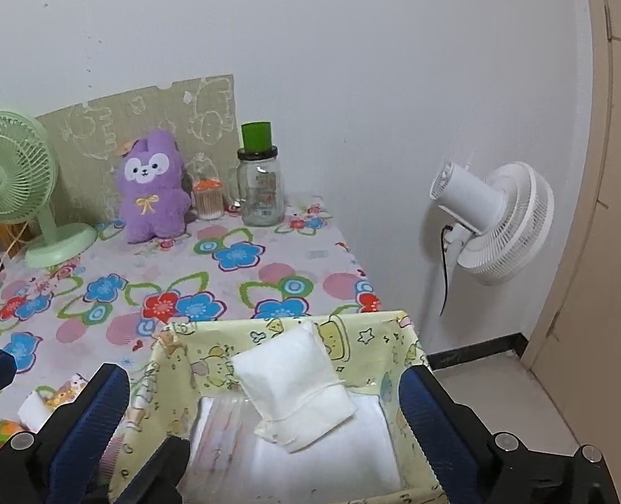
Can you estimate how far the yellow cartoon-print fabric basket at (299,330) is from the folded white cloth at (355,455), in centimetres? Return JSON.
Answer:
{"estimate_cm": 11.7}
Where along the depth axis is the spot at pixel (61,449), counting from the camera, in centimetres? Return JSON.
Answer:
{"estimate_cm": 5.5}
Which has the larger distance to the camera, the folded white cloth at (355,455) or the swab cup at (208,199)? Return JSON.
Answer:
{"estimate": "swab cup"}
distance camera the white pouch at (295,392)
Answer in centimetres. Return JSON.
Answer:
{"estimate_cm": 23.9}
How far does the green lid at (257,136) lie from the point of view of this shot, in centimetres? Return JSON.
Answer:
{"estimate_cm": 56.0}
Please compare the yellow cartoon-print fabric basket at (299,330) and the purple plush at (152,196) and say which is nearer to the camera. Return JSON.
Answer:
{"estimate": "yellow cartoon-print fabric basket"}
